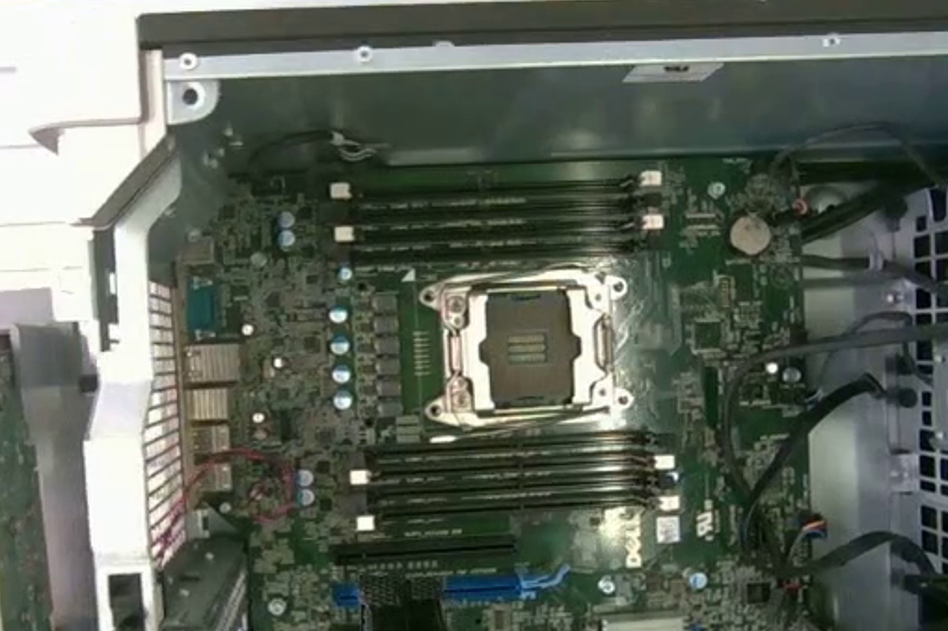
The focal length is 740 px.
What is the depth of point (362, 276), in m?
0.36
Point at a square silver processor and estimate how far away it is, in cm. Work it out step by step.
Location: (528, 337)
Opposite edges: (445, 351), (612, 343)
Span in pixels = sqrt((612 - 445)**2 + (351 - 343)**2) = 167 px
Actual span ~ 8.3 cm
Distance from the camera = focal length * actual span / span in pixels = 740 * 8.3 / 167 = 36.8 cm
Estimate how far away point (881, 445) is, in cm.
37.1
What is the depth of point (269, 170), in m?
0.34
